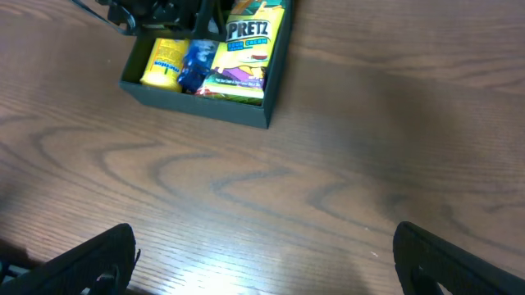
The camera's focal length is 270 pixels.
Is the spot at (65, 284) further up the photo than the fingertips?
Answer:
no
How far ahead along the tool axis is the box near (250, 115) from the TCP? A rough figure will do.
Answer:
10 in
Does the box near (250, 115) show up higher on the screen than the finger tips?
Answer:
yes
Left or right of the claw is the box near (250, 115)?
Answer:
left
